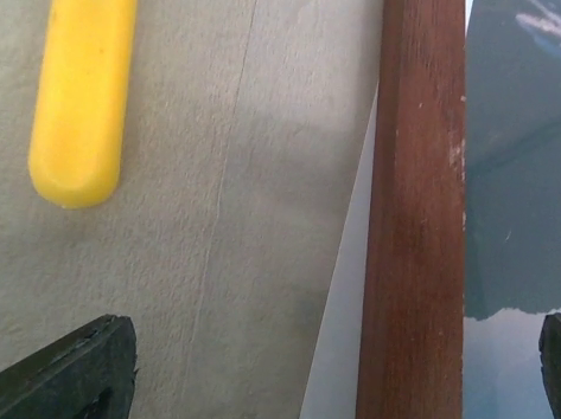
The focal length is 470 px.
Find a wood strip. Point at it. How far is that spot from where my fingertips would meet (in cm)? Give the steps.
Where the fingertips would meet: at (337, 342), depth ≈ 9.5 cm
Wood strip: at (409, 367), depth ≈ 10.3 cm
Ahead = object depth - fingertip depth = 10.3 - 9.5 = 0.8 cm
Right of the fingertips ≈ 1.6 cm
Down from the fingertips ≈ 0.9 cm
Total distance = √(ahead² + right² + down²) = √(0.8² + 1.6² + 0.9²) = 2.0 cm
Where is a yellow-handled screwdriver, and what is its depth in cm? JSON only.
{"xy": [77, 129], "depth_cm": 9.4}
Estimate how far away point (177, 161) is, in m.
0.115
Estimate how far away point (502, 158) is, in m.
0.155
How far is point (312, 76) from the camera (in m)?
0.135
